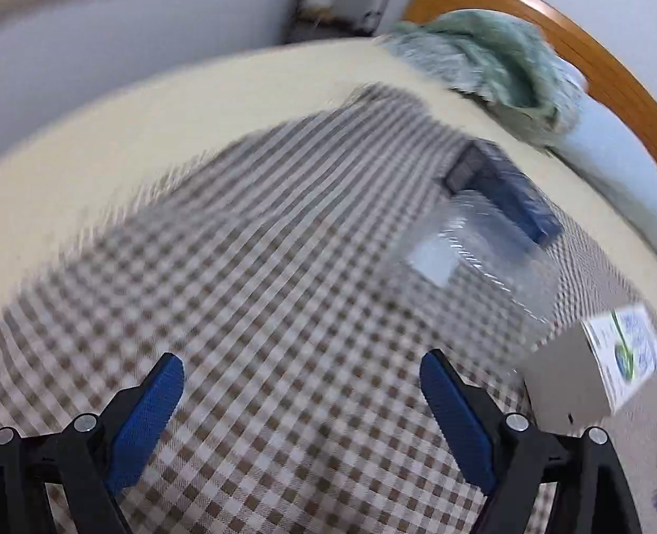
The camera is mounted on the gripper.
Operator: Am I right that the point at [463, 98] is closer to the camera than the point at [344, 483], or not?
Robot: Nope.
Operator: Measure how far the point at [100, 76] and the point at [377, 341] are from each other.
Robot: Roughly 42.7 inches.
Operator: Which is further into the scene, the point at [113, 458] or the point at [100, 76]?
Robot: The point at [100, 76].
